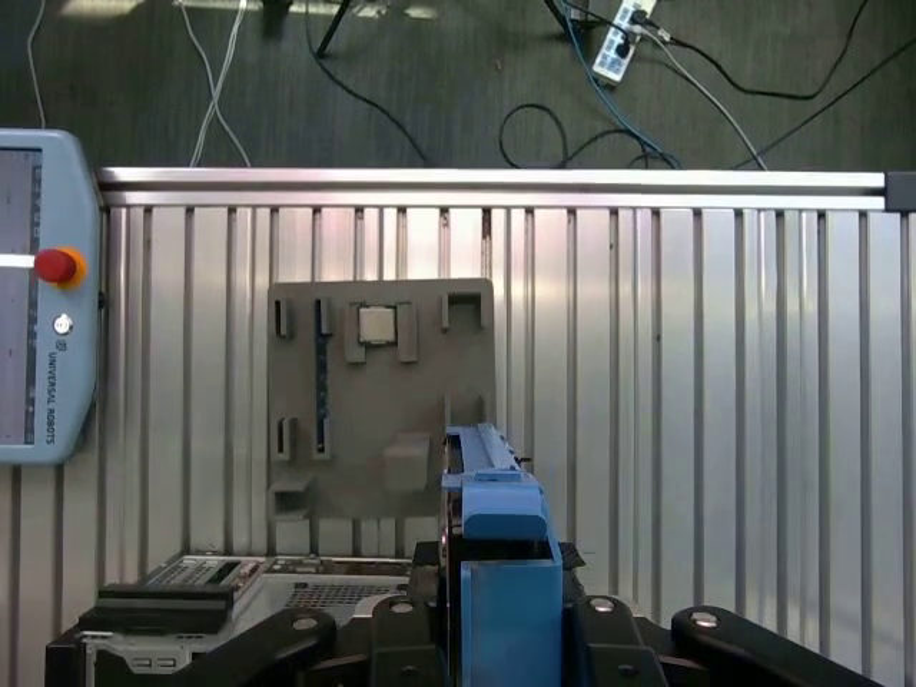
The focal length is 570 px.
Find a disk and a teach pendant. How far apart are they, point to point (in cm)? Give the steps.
Disk: pixel (501, 550), depth ≈ 12.7 cm
Teach pendant: pixel (43, 301), depth ≈ 49.4 cm
Gap in the image plane ≈ 38.2 cm
Depth gap = 49.4 − 12.7 = 36.7 cm
Distance = √(gap in the image plane² + depth gap²) = √(38.2² + 36.7²) = 53.0 cm
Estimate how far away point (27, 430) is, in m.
0.495
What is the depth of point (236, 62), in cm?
138.8
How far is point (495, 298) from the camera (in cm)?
53.4
